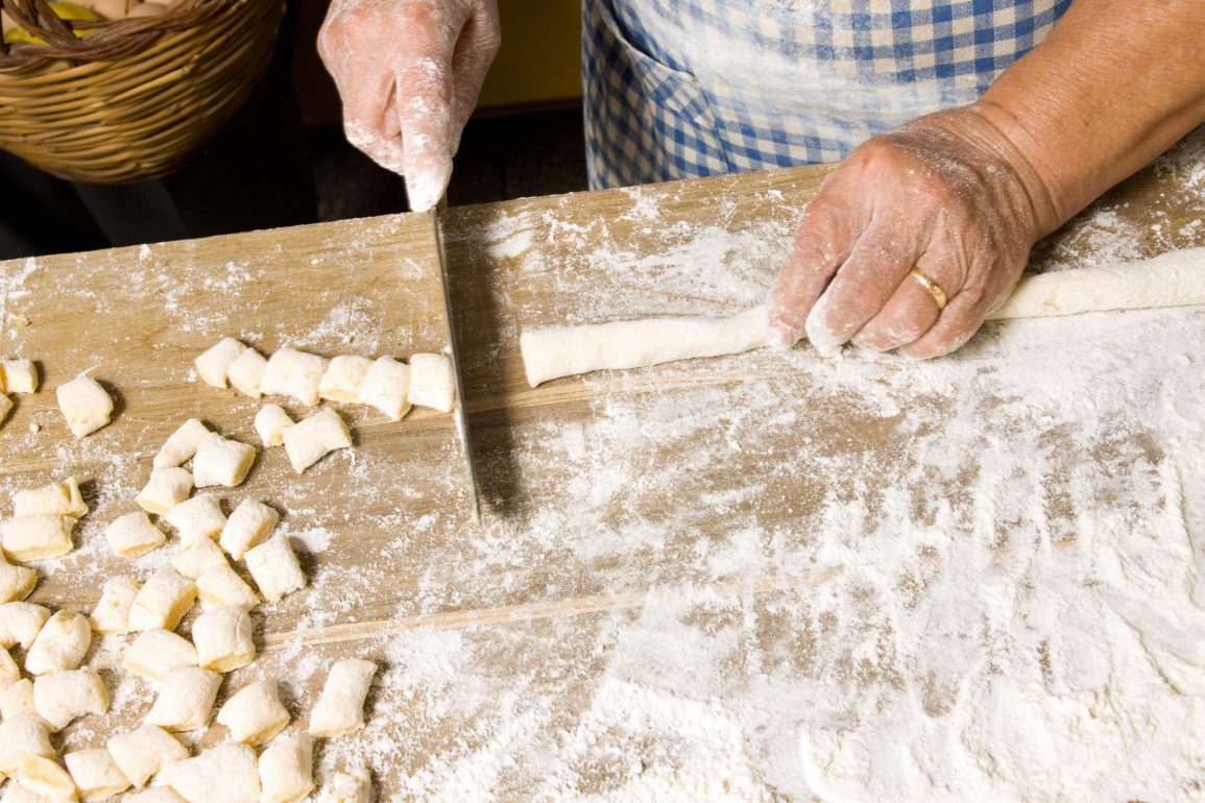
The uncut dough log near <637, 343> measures 2.2 centimetres across.
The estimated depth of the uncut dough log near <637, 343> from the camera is 77.5 centimetres.
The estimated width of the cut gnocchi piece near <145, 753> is 2.2 centimetres.
